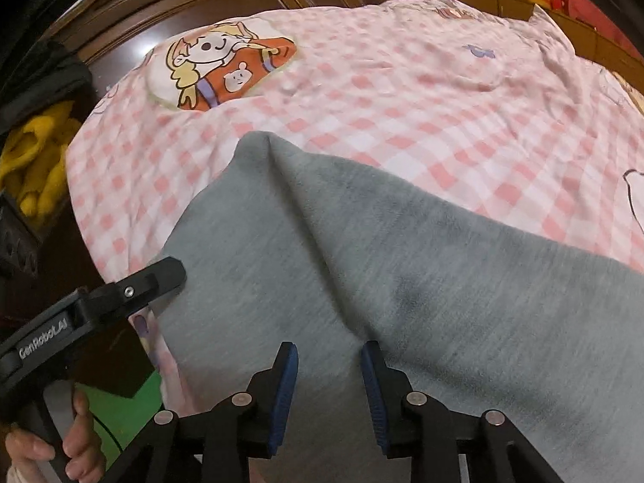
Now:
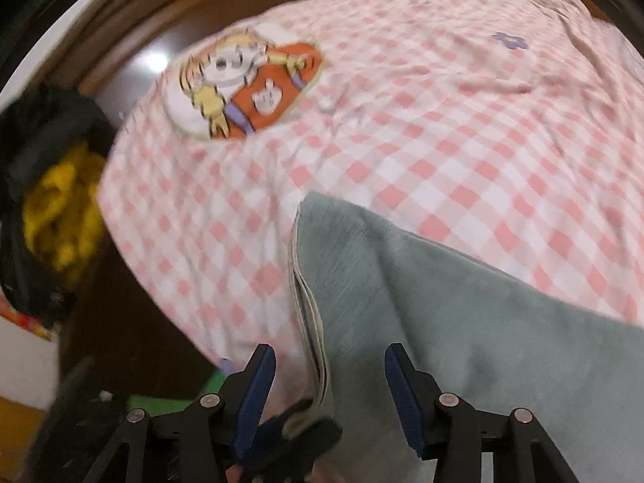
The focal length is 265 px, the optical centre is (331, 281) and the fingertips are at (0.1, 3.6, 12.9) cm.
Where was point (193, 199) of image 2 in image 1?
[148, 160]
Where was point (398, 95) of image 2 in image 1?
[356, 78]
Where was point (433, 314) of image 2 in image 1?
[345, 233]
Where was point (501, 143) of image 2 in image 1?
[450, 116]
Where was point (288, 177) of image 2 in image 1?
[233, 130]
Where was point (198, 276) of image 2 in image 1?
[132, 230]
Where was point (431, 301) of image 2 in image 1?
[339, 217]
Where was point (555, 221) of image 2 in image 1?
[503, 177]
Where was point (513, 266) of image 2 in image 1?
[451, 200]
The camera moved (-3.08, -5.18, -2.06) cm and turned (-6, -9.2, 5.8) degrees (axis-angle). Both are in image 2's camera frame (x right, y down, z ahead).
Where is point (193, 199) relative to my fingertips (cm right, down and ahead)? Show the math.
Match in image 1: (148, 160)
Lens distortion: too large to triangulate
Depth ≈ 27.3 cm
Right of the camera ≈ -16.6 cm
Down from the camera ≈ -9.8 cm
Offset = (right, down, depth) - fingertips = (-16.6, -9.8, 27.3) - (0.1, 3.6, 12.9) = (-16.7, -13.4, 14.4) cm
Between the fingers? no
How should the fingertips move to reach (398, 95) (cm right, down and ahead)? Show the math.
Match in image 1: (356, 78)
Lens distortion: too large to triangulate
Depth ≈ 21.1 cm
Right of the camera ≈ 6.7 cm
Down from the camera ≈ -18.8 cm
Offset = (right, down, depth) - fingertips = (6.7, -18.8, 21.1) - (0.1, 3.6, 12.9) = (6.6, -22.4, 8.2) cm
Between the fingers? no
